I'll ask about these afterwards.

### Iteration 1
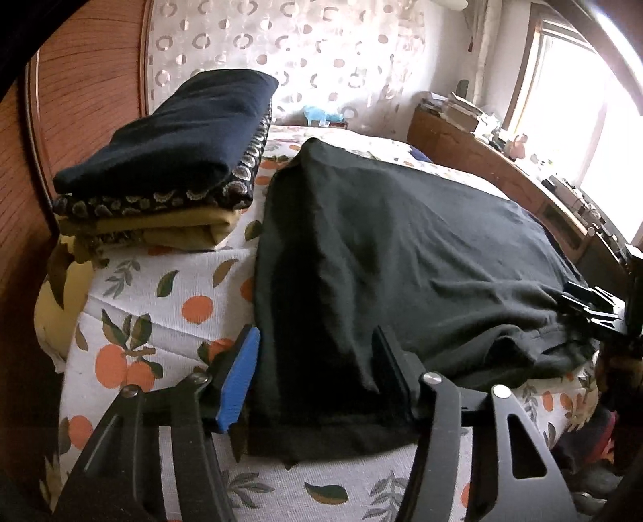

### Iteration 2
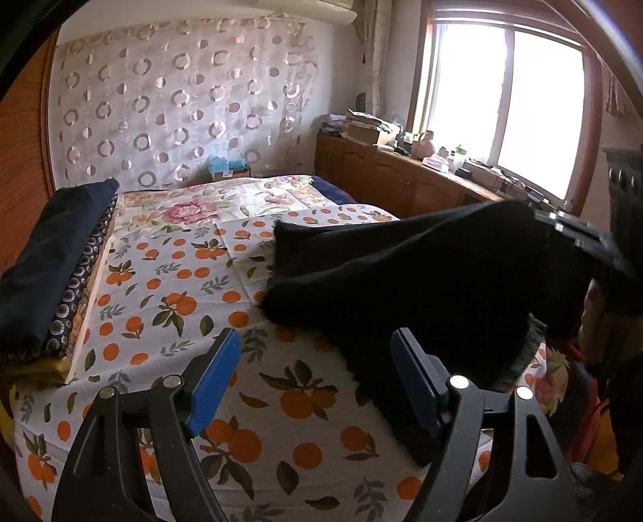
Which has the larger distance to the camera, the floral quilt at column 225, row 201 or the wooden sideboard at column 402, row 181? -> the wooden sideboard
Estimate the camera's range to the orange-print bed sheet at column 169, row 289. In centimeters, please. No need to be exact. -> 24 cm
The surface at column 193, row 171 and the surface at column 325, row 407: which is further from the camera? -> the surface at column 193, row 171
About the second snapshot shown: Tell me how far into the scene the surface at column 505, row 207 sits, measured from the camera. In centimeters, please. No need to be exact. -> 14 cm
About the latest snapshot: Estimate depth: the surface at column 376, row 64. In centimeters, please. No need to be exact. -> 143 cm
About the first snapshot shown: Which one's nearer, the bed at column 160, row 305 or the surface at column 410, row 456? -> the surface at column 410, row 456
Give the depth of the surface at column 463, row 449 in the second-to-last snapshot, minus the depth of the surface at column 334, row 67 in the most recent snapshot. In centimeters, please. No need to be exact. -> -148 cm
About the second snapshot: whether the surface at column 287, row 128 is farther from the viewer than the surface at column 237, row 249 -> yep
